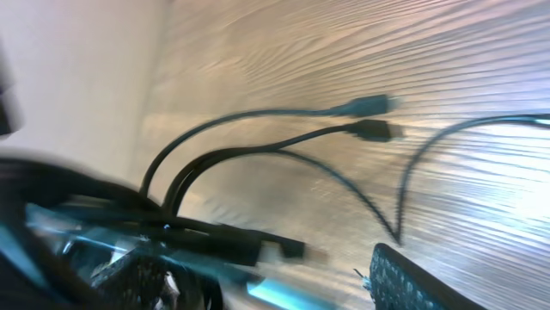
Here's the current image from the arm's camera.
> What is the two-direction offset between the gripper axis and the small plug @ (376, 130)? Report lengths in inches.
4.5 inches right; 1.4 inches down
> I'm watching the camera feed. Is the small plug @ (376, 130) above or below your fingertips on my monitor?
above
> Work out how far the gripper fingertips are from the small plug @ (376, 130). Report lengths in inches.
10.0 inches
